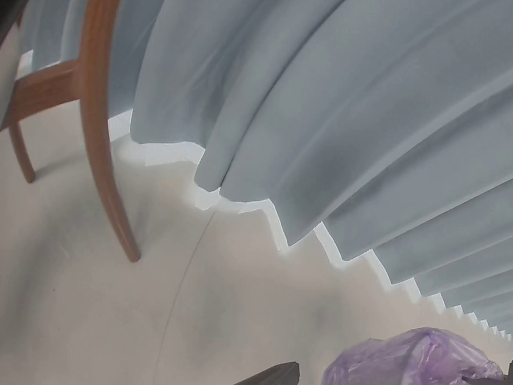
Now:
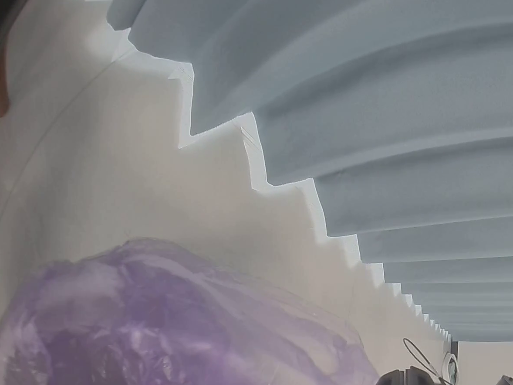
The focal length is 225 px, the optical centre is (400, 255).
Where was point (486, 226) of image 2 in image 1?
[507, 243]
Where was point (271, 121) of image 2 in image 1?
[334, 222]
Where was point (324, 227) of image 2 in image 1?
[387, 279]
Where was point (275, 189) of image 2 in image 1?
[349, 262]
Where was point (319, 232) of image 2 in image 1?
[385, 283]
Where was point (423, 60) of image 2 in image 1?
[415, 163]
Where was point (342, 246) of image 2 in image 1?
[404, 288]
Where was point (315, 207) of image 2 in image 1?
[377, 266]
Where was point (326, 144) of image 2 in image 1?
[375, 230]
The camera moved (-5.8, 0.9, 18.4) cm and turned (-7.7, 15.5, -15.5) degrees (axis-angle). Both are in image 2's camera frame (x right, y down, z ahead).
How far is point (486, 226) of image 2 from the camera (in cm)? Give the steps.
Same point in image 1: (507, 243)
Lens distortion: too large to triangulate
Estimated depth ≈ 54.8 cm
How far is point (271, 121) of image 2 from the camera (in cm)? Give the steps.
Same point in image 1: (334, 222)
Lens distortion: too large to triangulate
Estimated depth ≈ 34.4 cm
